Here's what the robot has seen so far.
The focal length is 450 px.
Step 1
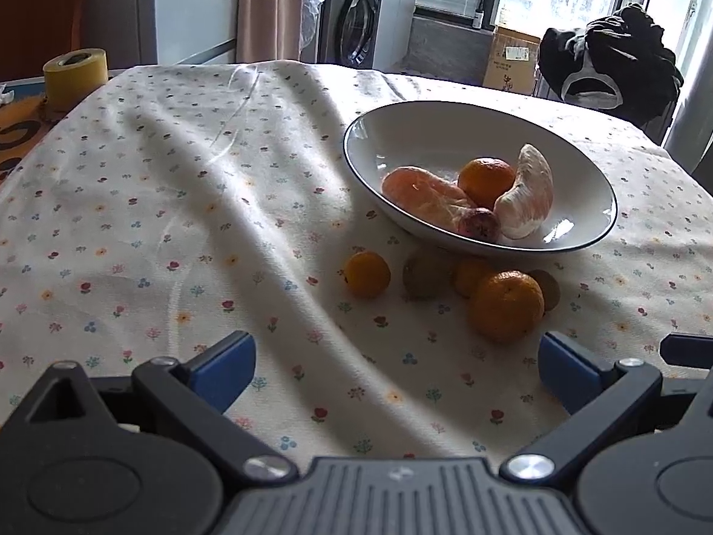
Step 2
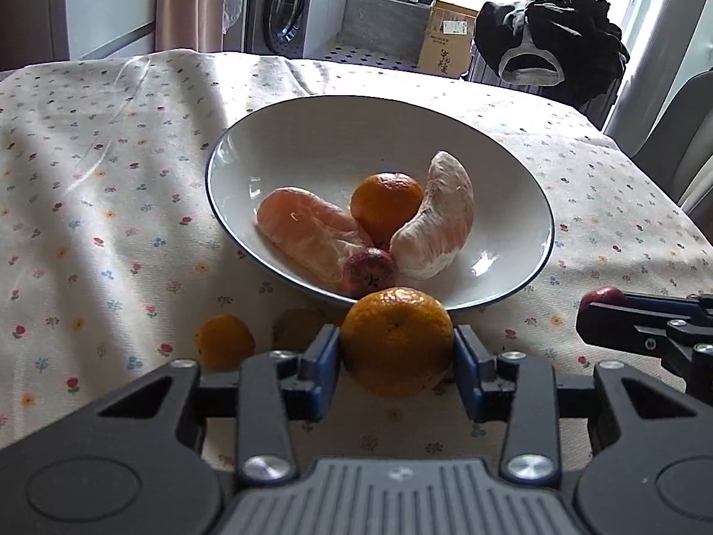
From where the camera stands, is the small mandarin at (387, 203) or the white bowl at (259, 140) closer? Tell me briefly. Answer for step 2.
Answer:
That's the small mandarin.
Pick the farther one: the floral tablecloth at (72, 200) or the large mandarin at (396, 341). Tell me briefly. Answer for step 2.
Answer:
The floral tablecloth.
